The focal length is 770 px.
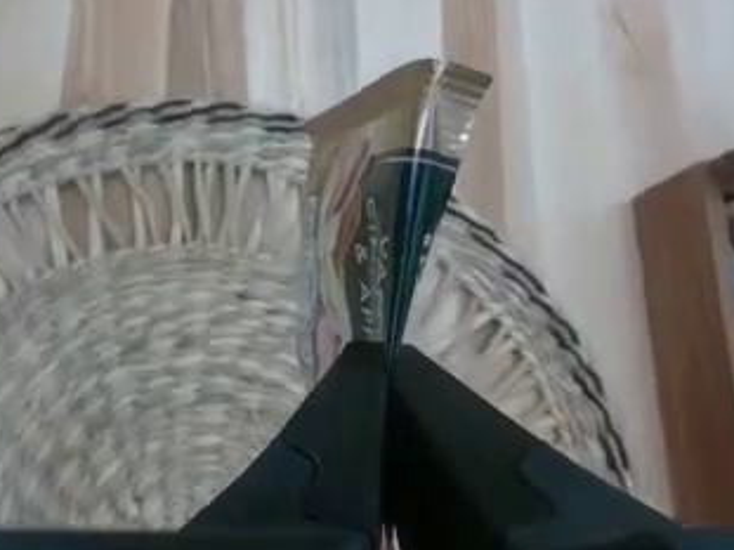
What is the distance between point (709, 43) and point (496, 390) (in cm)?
23.4

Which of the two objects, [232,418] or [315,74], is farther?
[315,74]

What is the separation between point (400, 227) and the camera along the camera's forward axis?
10.8 centimetres

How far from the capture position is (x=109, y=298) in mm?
296

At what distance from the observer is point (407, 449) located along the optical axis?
0.09 meters

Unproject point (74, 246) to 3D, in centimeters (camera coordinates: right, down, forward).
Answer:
(-11.7, -1.1, 29.6)

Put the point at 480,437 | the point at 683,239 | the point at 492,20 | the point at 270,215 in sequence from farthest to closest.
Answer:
1. the point at 492,20
2. the point at 683,239
3. the point at 270,215
4. the point at 480,437

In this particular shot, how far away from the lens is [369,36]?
14.20 inches

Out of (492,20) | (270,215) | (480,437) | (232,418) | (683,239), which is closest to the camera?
(480,437)

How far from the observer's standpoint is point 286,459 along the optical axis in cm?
7.1

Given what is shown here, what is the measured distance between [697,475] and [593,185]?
137mm

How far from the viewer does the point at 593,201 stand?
375 millimetres

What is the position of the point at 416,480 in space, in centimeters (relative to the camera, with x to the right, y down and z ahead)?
(0.5, 2.2, 8.5)

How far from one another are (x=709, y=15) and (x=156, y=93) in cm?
30.3

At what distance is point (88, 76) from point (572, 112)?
0.757ft

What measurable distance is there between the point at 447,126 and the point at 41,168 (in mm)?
240

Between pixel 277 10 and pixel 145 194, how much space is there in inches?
4.38

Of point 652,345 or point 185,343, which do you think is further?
point 652,345

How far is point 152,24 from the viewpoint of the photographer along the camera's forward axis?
0.33 metres

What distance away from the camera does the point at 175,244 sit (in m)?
0.31

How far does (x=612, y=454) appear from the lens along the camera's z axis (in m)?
0.34

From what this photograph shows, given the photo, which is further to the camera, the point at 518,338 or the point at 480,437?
the point at 518,338

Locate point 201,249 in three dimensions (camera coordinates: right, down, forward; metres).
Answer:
(-0.068, -0.011, 0.311)
